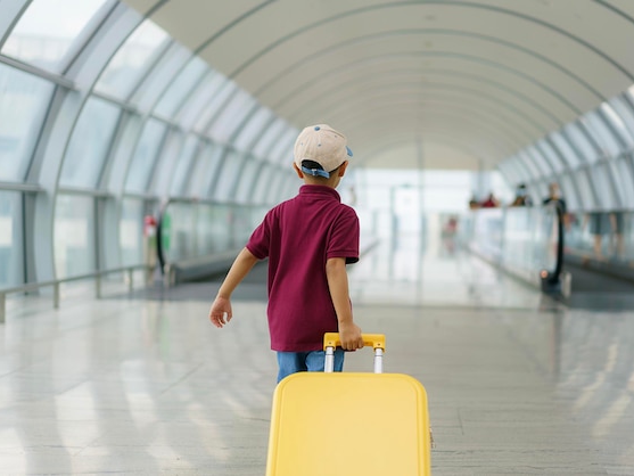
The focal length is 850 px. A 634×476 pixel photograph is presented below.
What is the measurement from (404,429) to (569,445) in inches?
99.1

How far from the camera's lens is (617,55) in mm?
17182

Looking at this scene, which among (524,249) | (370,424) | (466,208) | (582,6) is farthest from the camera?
(466,208)

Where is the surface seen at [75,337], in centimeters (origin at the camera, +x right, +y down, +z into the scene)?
(-263, 108, 928)

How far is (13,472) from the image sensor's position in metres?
4.44

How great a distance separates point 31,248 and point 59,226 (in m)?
2.18

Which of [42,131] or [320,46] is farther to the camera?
[320,46]

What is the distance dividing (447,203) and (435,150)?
3.60 m

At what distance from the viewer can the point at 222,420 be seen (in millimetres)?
5644

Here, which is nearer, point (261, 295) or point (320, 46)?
point (261, 295)

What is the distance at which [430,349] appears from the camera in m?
8.84

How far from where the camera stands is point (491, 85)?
27.5m

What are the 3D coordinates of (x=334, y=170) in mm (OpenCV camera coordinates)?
(73, -289, 3622)

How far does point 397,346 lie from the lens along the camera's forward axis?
8.99m

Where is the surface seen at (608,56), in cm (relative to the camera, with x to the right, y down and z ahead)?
(606, -377, 1760)

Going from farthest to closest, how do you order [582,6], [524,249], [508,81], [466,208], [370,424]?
[466,208] → [508,81] → [524,249] → [582,6] → [370,424]

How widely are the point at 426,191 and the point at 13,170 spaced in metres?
42.9

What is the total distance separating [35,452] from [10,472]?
0.37 m

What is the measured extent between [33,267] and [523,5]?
10.2 meters

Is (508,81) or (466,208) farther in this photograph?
(466,208)

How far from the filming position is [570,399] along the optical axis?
647 centimetres

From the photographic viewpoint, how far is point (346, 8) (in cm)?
1679

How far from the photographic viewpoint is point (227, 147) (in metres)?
27.1
